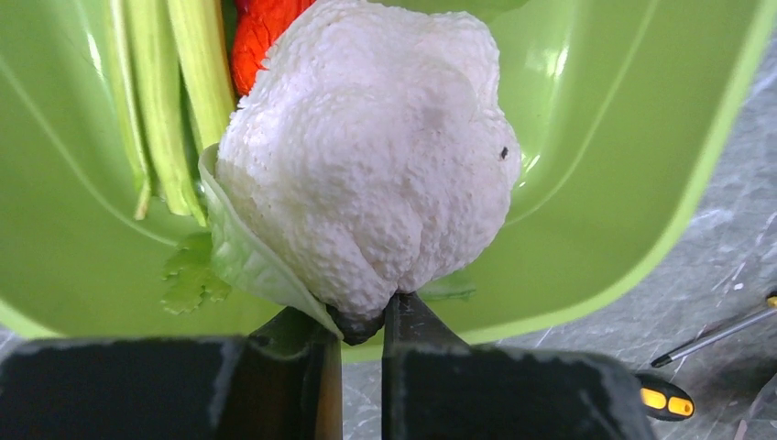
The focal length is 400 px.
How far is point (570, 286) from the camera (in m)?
0.18
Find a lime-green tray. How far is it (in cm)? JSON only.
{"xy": [627, 72], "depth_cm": 17.6}
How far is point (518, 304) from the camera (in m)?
0.18
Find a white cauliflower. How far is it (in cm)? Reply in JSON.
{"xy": [367, 165], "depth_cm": 8.5}
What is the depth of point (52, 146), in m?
0.16
